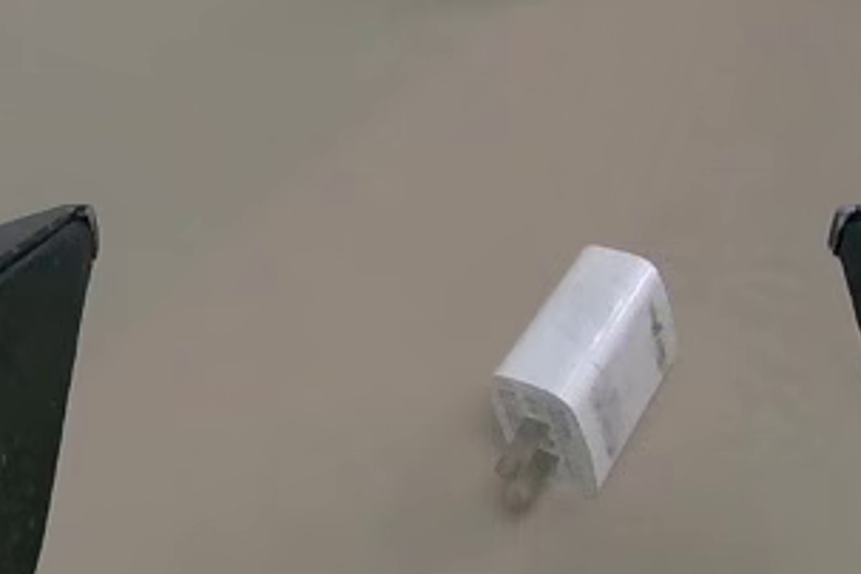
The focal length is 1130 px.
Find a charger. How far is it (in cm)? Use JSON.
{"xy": [583, 373], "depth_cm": 24.3}
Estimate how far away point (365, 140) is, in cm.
40.1
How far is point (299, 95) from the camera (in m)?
0.438
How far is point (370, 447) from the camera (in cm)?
29.0
